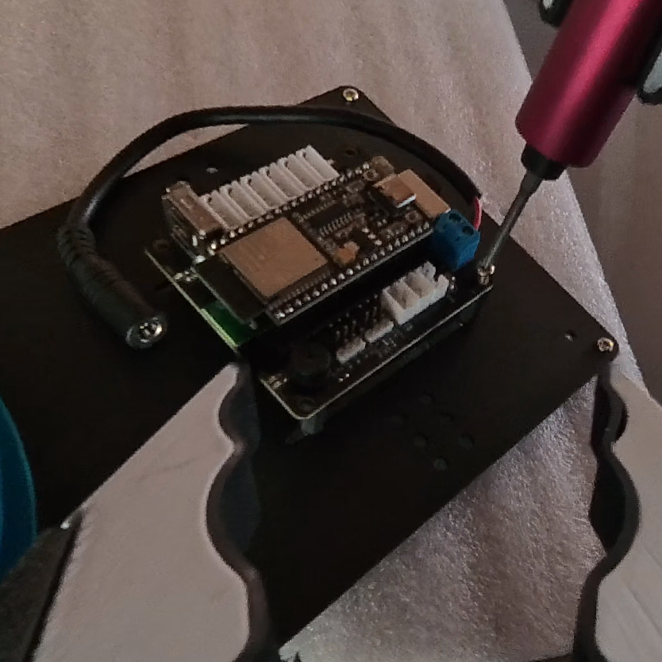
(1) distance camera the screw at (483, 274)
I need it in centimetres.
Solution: around 17.1 centimetres
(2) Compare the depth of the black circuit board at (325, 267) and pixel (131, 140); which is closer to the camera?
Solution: the black circuit board at (325, 267)
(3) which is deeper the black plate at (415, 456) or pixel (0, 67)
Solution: pixel (0, 67)
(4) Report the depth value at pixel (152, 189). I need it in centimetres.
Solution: around 20.2 centimetres
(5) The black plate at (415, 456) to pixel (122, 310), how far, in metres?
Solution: around 0.080 metres
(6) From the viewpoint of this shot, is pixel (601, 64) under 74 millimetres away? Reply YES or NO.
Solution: NO
